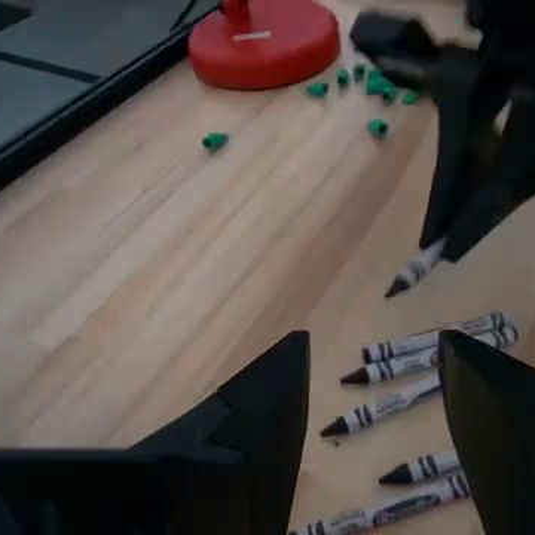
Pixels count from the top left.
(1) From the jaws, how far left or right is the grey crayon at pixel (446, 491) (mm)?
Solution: right by 35
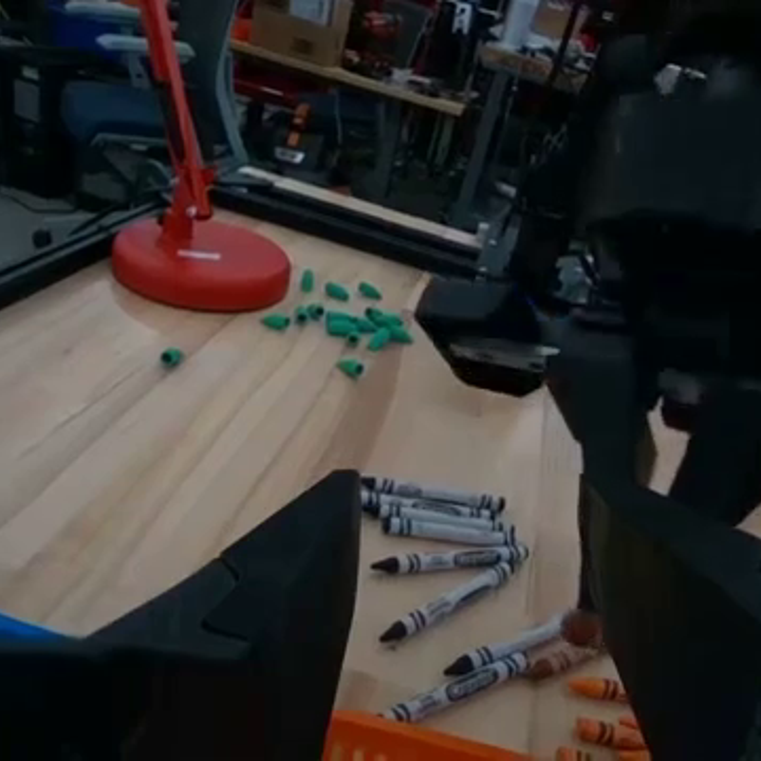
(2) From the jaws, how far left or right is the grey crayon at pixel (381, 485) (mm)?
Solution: left by 34
